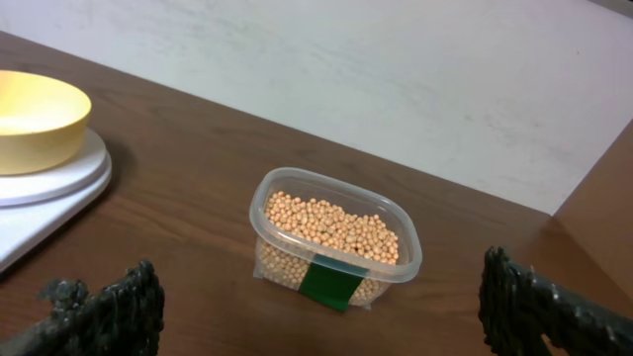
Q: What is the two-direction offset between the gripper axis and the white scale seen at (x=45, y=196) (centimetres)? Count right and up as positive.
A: [-22.2, -5.3]
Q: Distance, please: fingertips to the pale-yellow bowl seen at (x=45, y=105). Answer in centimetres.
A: 35.8
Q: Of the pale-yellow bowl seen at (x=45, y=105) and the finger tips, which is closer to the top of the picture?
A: the pale-yellow bowl seen at (x=45, y=105)
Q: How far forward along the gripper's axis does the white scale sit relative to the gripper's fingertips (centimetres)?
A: 15.8
